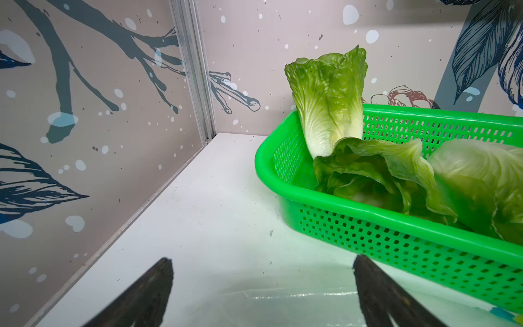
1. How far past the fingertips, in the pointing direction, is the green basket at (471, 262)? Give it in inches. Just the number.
1.4
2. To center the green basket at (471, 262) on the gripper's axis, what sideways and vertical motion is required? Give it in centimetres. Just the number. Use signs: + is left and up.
-17.2, -4.9
